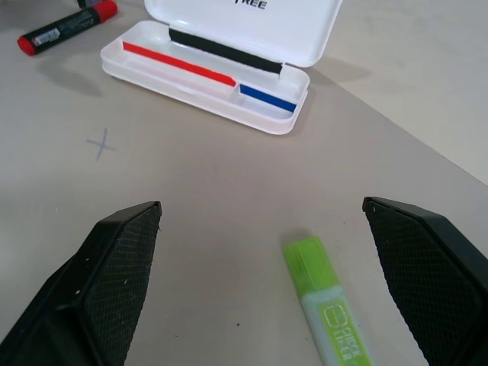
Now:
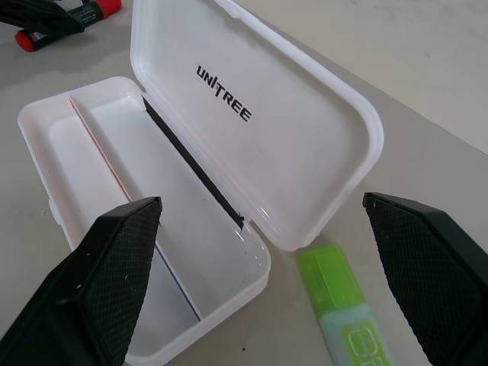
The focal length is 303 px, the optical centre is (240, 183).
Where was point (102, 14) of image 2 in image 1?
[99, 19]
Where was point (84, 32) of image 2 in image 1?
[83, 35]
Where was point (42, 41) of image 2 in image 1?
[44, 45]
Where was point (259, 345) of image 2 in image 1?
[251, 320]
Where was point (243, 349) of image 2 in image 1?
[238, 325]
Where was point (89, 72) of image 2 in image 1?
[90, 76]
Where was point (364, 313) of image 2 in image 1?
[338, 292]
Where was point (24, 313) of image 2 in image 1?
on the gripper
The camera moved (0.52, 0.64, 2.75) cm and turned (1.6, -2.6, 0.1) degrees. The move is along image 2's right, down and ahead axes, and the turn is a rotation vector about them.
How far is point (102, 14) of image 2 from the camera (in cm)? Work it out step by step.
Match in image 1: (99, 19)
Lens distortion: small
Corrected for the turn = (99, 19) rotated by (-1.6, 2.6, -0.1) degrees = (117, 33)
Disparity in y = 33 - 14 = 19 px
Pixels from centre = 33 - 183 = -150 px
Depth = (focal length × move down - pixels from centre × move ahead) / disparity = (303 × 0.64 - (-150) × 2.75) / 19 = (193.92 - (-412.5)) / 19 = 606.42 / 19 = 31.9 cm
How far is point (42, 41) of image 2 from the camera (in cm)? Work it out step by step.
Match in image 1: (44, 45)
Lens distortion: small
Corrected for the turn = (44, 45) rotated by (-1.6, 2.6, -0.1) degrees = (65, 59)
Disparity in x = 65 - 42 = 23 px
Pixels from centre = 65 - 240 = -175 px
Depth = (focal length × move right - pixels from centre × move ahead) / disparity = (303 × 0.52 - (-175) × 2.75) / 23 = (157.56 - (-481.25)) / 23 = 638.81 / 23 = 27.8 cm
